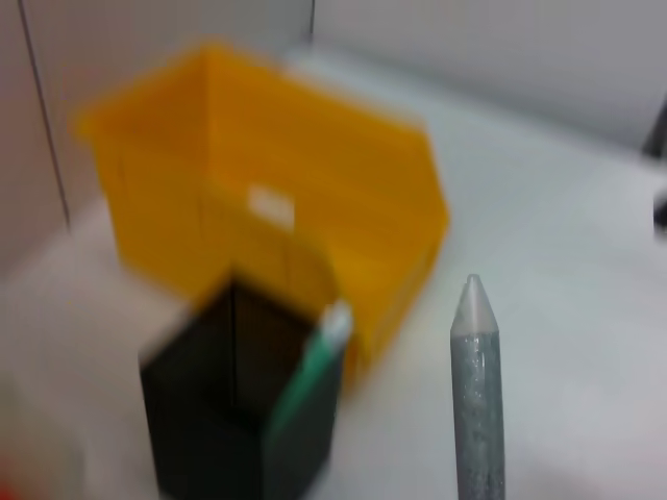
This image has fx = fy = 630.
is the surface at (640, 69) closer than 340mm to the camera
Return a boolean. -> false
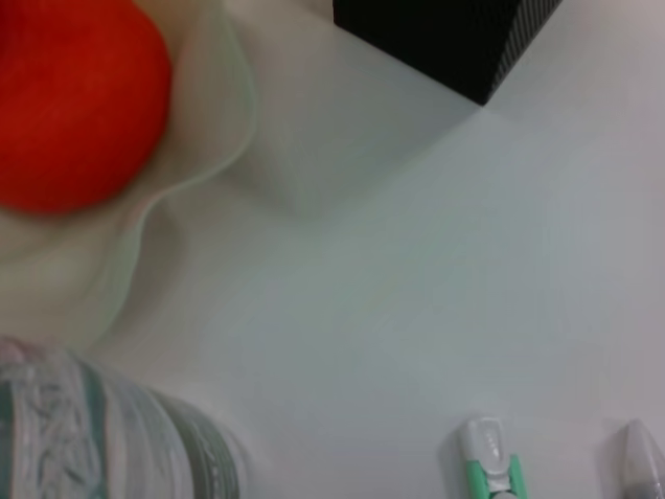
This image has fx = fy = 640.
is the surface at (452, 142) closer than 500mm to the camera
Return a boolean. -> true
